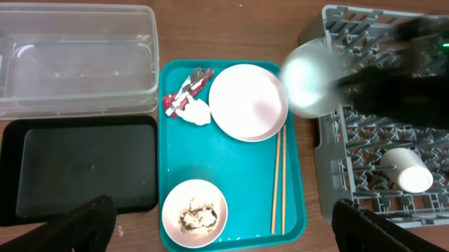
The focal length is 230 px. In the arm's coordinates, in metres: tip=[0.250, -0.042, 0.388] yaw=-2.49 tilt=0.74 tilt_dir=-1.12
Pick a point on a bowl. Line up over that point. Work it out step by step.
Bowl: pixel (198, 189)
Going straight down, the gripper lands at: (189, 191)
Error right in the image ≈ 0.018 m
Error up in the image ≈ 0.004 m
Image right, in the arm's axes = (cos(yaw), sin(yaw)) = (cos(-2.49), sin(-2.49)) = (-0.795, -0.606)
Image up, in the arm's axes = (-sin(yaw), cos(yaw)) = (0.606, -0.795)
Move = error right × image right + error up × image up = 0.018 × (-0.795, -0.606) + 0.004 × (0.606, -0.795) = (-0.012, -0.014) m
New position = tip + move = (0.250, -0.042) + (-0.012, -0.014) = (0.238, -0.056) m
Length of the move = √((-0.012)² + (-0.014)²) = 0.018 m
Lined up to begin with (within 0.02 m)? 0.018 < 0.02, so yes
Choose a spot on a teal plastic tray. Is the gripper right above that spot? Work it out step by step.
Teal plastic tray: pixel (201, 154)
Going straight down, the gripper lands at: (189, 191)
Error right in the image ≈ 0.024 m
Error up in the image ≈ 0.077 m
Image right, in the arm's axes = (cos(yaw), sin(yaw)) = (cos(-2.49), sin(-2.49)) = (-0.795, -0.606)
Image up, in the arm's axes = (-sin(yaw), cos(yaw)) = (0.606, -0.795)
Move = error right × image right + error up × image up = 0.024 × (-0.795, -0.606) + 0.077 × (0.606, -0.795) = (0.028, -0.076) m
New position = tip + move = (0.250, -0.042) + (0.028, -0.076) = (0.278, -0.118) m
Length of the move = √(0.028² + (-0.076)²) = 0.081 m
Lined up (within 0.02 m)? 0.081 ≥ 0.02, so no
